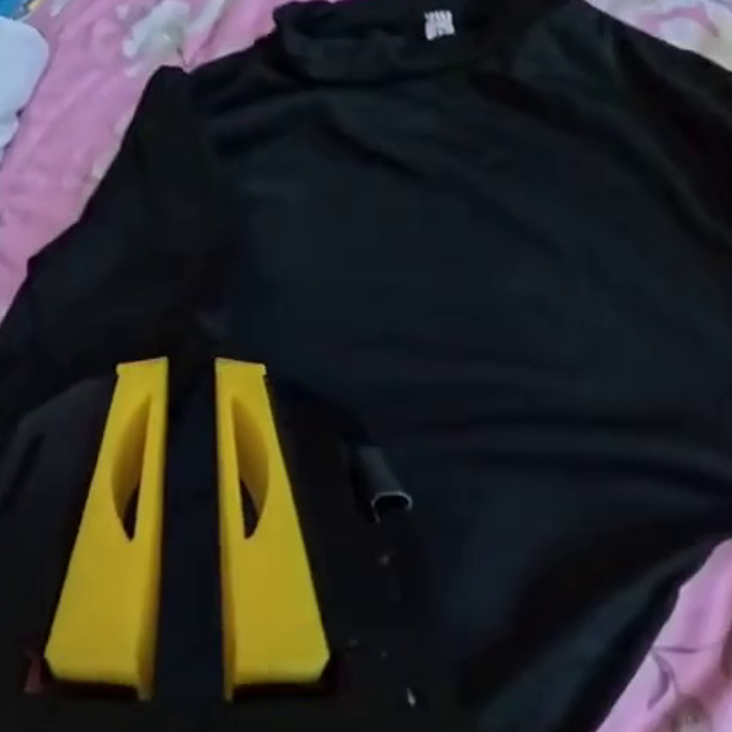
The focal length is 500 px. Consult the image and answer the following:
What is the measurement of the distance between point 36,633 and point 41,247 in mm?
413

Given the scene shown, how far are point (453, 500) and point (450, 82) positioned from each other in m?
0.232

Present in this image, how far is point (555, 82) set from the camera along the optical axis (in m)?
0.250

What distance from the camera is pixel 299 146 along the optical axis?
0.305 metres

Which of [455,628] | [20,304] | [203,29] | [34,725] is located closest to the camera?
[34,725]

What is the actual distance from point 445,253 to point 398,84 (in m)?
0.121

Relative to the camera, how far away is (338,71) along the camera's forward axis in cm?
29.8

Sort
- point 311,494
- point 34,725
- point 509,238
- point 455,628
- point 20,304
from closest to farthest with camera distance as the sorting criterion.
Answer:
point 34,725
point 311,494
point 455,628
point 509,238
point 20,304

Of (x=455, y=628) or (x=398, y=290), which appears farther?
(x=398, y=290)

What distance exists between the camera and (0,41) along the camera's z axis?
0.389 m

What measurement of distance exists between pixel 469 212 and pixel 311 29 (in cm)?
17.7

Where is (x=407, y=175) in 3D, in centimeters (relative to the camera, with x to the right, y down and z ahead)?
(2.8, -10.5, 27.5)

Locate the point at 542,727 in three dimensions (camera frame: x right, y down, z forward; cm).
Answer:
(8.2, 13.8, 17.0)

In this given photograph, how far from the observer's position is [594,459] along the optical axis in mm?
205

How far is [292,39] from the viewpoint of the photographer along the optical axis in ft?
0.986

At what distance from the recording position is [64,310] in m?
0.303

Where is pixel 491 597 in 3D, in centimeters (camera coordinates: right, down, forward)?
(5.6, 9.1, 19.4)

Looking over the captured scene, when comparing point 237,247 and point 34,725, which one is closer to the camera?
point 34,725

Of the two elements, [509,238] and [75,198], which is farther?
[75,198]

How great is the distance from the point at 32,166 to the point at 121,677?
1.736ft

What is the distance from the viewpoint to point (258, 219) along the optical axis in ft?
0.961

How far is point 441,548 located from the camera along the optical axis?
20.5cm

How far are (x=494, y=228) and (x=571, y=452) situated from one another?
0.371 feet
